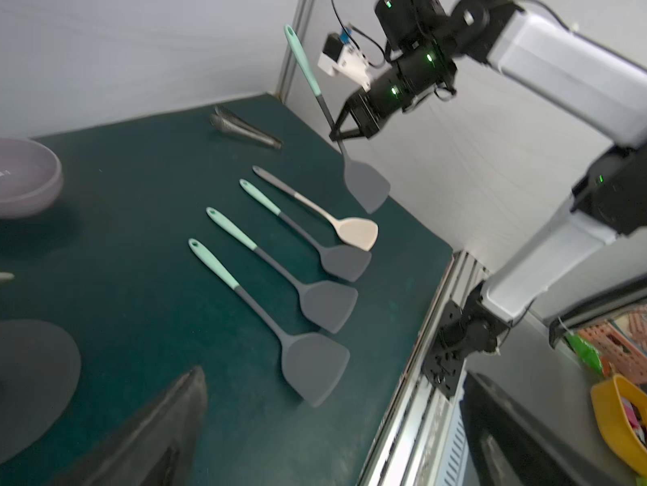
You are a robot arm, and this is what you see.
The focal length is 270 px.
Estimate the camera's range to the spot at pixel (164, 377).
35.9 cm.
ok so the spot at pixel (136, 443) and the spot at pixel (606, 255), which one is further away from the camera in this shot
The spot at pixel (606, 255).
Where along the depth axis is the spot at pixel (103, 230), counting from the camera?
43.1 cm.
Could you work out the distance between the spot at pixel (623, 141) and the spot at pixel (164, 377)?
59.5 cm.
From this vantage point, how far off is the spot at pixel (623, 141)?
27.9 cm.
